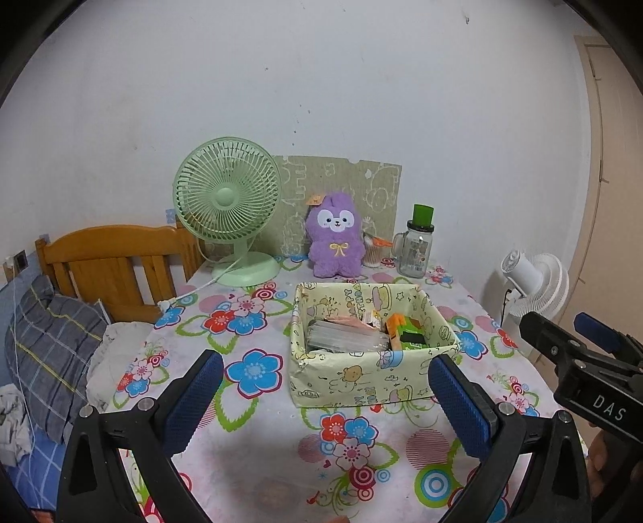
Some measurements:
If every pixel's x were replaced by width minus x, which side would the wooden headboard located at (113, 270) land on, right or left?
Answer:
right
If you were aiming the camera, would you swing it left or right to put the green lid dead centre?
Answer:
right
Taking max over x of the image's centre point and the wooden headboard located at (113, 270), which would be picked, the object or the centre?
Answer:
the centre
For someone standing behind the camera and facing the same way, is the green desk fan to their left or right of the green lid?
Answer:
left
